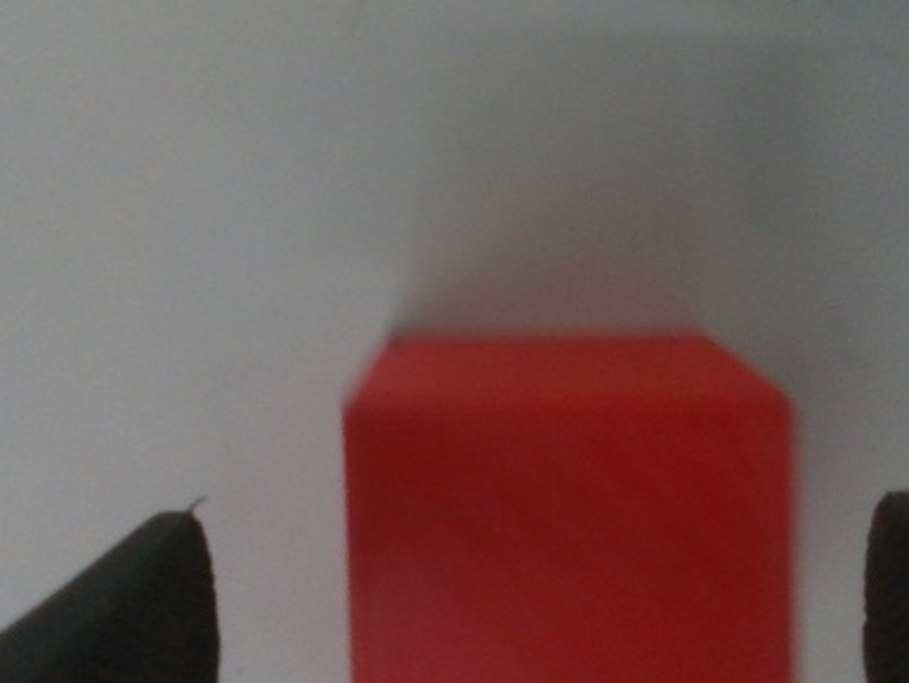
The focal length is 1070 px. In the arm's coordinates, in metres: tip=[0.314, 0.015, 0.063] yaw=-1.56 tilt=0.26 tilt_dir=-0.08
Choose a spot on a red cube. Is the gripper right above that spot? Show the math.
Red cube: pixel (567, 535)
Spot straight below the gripper: (548, 572)
Offset right in the picture ≈ 0.002 m
Offset up in the picture ≈ 0.004 m
Picture right, in the arm's axes = (cos(yaw), sin(yaw)) = (cos(-1.56), sin(-1.56)) = (0.011, -1.000)
Picture up, in the arm's axes = (-sin(yaw), cos(yaw)) = (1.000, 0.011)
Move = offset right × picture right + offset up × picture up = 0.002 × (0.011, -1.000) + 0.004 × (1.000, 0.011) = (0.004, -0.002) m
Goal = tip + move = (0.314, 0.015) + (0.004, -0.002) = (0.318, 0.013) m
Length of the move = √(0.004² + (-0.002)²) = 0.004 m
Lined up (within 0.02 m)? 0.004 < 0.02, so yes
